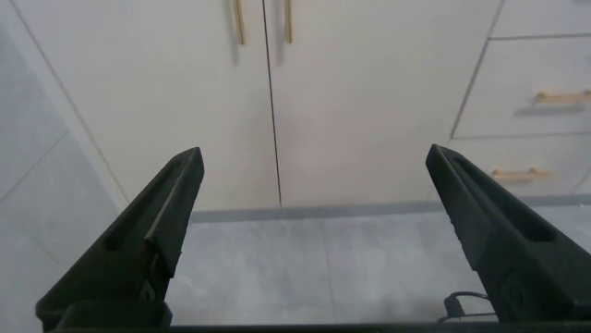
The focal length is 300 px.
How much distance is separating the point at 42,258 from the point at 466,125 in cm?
89.7

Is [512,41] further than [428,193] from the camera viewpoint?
No

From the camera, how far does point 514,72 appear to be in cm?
58.8

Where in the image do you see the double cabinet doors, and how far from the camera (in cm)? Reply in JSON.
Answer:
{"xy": [268, 92], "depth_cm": 58.8}

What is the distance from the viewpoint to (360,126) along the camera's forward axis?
0.659 metres

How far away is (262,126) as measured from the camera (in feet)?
2.115

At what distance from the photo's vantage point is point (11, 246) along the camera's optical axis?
474mm

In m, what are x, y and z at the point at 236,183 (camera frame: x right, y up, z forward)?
(-0.149, -0.035, 0.765)

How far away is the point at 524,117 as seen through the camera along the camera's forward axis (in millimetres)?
665

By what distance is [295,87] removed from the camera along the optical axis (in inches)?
22.99

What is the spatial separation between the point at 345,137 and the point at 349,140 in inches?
0.53

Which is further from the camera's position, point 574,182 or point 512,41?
point 574,182

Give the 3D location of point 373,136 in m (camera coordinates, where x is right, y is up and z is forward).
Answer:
(0.178, 0.076, 0.683)

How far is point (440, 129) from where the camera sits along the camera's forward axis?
679 millimetres

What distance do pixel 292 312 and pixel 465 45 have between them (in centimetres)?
71.6

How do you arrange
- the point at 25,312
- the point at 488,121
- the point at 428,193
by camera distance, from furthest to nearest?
1. the point at 428,193
2. the point at 488,121
3. the point at 25,312

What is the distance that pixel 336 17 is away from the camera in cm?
49.8

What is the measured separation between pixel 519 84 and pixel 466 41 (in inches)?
6.83
